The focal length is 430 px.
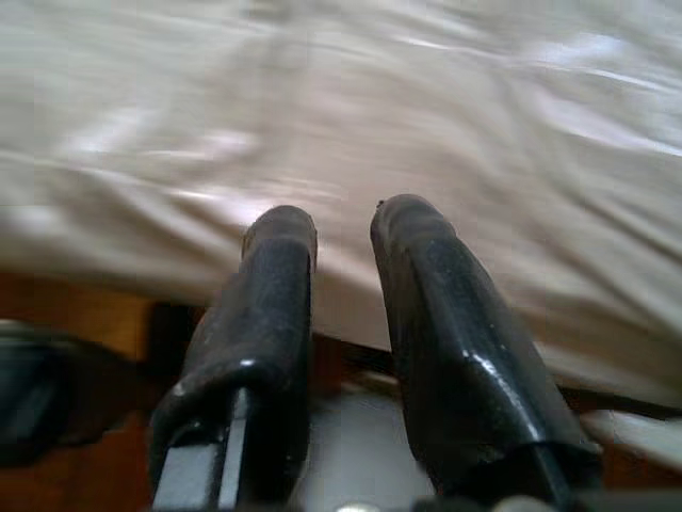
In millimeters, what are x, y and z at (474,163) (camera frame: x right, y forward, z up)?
(70, 214, 44)

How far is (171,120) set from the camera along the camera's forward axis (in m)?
0.240

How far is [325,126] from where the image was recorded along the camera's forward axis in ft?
0.745

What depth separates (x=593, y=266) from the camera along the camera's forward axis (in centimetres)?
20.5

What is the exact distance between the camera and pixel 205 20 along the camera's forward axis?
24.0cm

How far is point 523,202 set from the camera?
0.210m

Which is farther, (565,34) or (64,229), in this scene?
(64,229)

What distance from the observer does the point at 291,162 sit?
0.229 m

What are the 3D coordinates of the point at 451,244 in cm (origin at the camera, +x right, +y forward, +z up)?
(1.9, 7.1, 0.1)

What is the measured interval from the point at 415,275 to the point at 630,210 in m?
0.187

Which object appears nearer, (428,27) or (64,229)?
(428,27)

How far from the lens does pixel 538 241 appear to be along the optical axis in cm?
20.9

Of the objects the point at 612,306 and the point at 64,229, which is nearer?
the point at 612,306

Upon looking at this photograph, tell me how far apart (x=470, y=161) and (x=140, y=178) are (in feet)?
0.598

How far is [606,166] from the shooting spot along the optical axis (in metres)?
0.205

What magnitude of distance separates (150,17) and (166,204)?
0.109m

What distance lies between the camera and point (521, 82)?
0.213 metres

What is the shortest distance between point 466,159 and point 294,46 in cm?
11.2

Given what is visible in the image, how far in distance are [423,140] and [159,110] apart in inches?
5.85

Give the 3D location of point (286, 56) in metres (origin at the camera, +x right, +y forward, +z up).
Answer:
(-0.028, 0.233, 0.107)

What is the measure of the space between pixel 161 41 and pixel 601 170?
246 mm
